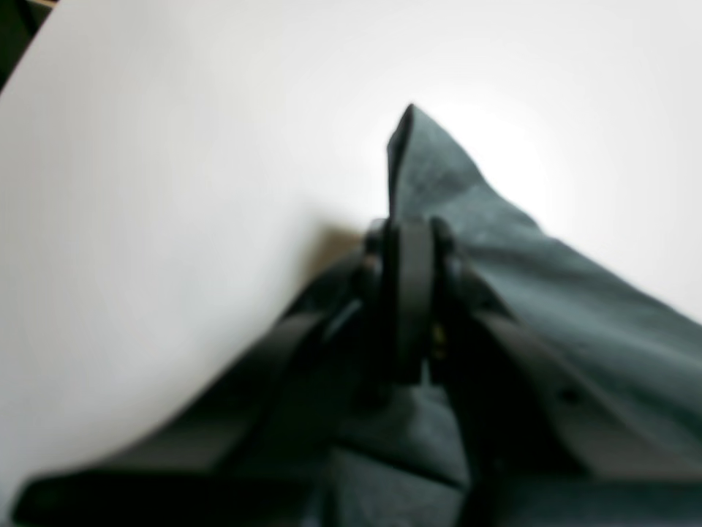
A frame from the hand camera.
depth from camera for the spot at (88, 439) 15.5 cm
10 cm — is the spot at (296, 60) closer than that to the camera? True or false? false
Depth of the spot at (526, 63) from the viewer? 20.9 cm
Find the real distance, not the image one, between the spot at (8, 166) and the spot at (296, 60). 12.8 cm
How far from the camera would you say the spot at (592, 102) is? 20.6 cm
40 cm: is the spot at (8, 166) farther than that from the camera? True or false? false
